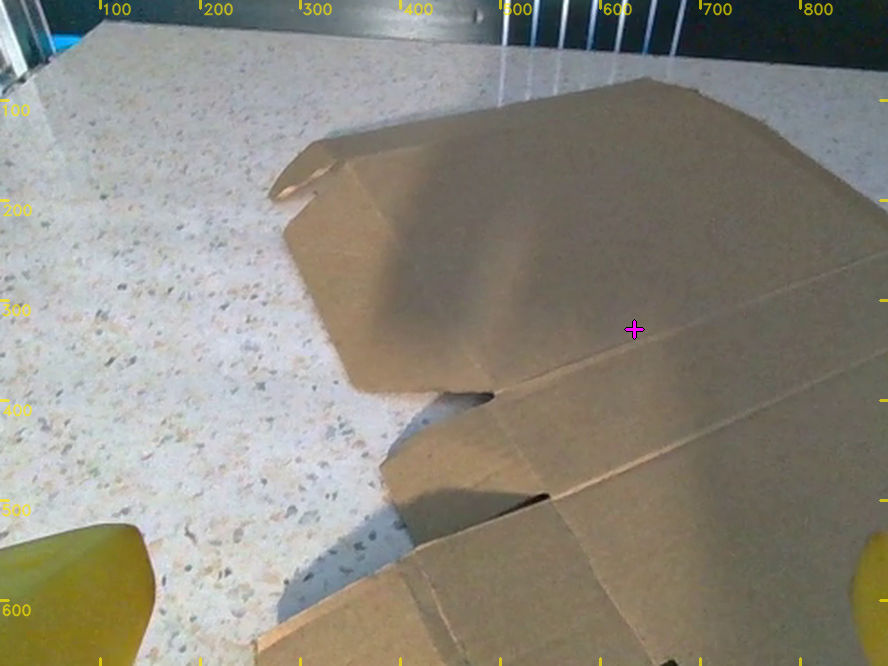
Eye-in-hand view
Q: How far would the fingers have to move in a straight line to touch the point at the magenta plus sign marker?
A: about 6.4 inches
